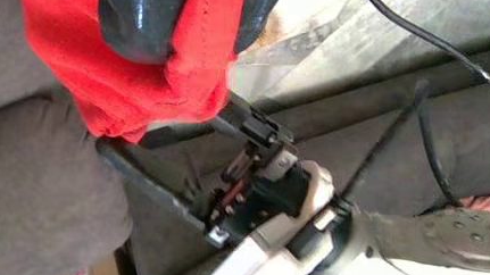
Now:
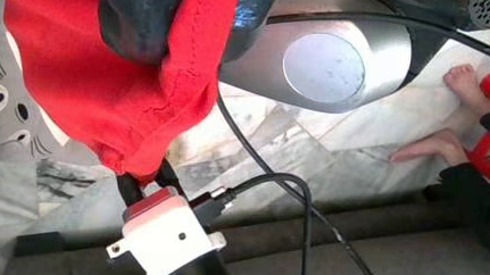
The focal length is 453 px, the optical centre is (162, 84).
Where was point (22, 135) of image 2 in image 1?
hidden
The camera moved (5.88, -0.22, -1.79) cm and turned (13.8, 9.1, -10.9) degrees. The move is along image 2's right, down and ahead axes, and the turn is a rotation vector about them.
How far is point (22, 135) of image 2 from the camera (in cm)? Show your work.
In image 1: hidden, so can't triangulate
Depth ≈ 94.7 cm
